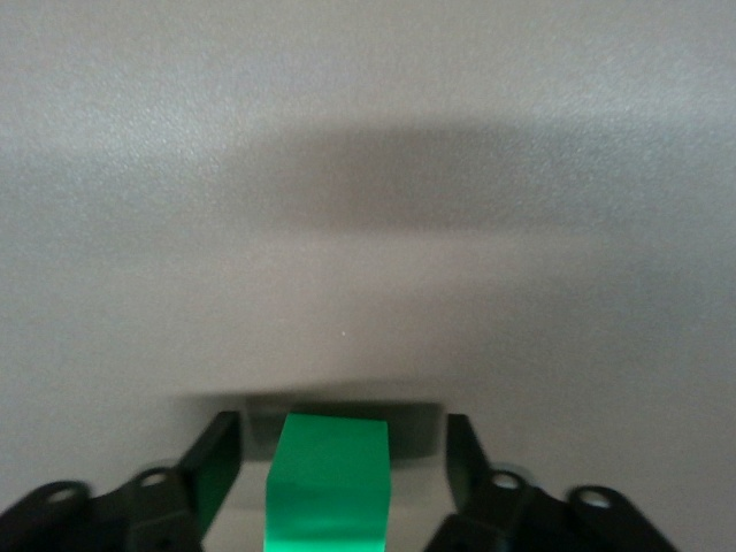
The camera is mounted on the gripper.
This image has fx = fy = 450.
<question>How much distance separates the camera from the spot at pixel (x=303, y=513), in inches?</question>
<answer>approx. 4.8 in</answer>
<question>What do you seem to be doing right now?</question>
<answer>I seem to be picking up or placing a green block with my gripper.</answer>
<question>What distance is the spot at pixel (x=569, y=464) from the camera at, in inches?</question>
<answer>approx. 5.9 in</answer>
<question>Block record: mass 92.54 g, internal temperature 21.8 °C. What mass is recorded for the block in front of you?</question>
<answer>92.54 g</answer>
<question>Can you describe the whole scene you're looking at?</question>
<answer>I see a plain, greyish surface with soft shadows and patches of glare across it. At the bottom edge, a green block sits between the two black fingers of my gripper, with a dark shadow just behind it.</answer>
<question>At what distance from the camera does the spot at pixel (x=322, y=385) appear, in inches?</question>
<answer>approx. 5.6 in</answer>
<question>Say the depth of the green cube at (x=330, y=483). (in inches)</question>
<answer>approx. 4.8 in</answer>
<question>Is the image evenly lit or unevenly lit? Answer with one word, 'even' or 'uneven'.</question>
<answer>Uneven</answer>
